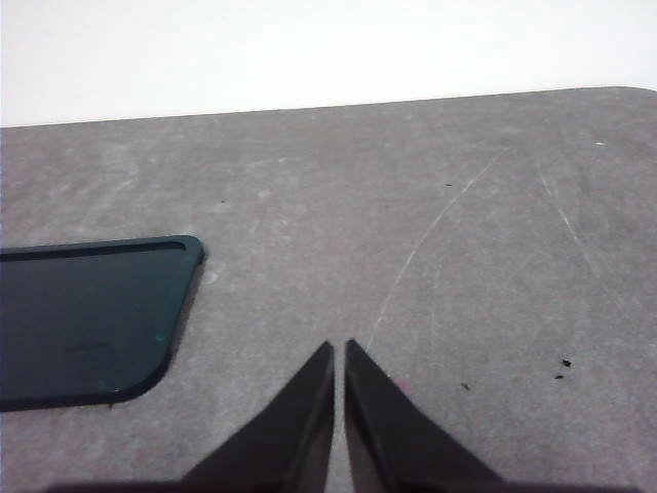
> Which sits in front relative to the camera, the surface at <237, 53> or the surface at <126, 348>?
The surface at <126, 348>
> How far back from the lens is the surface at <608, 213>?
Approx. 15.7 in
> which one closer to camera, the surface at <485, 117> or the surface at <158, 240>?
The surface at <158, 240>
> Identify the one closer to the camera: the surface at <304, 295> or the surface at <213, 213>.
The surface at <304, 295>
> If I drew a straight line from the surface at <304, 295> to the surface at <213, 213>, how long would it be?
Approx. 6.1 in
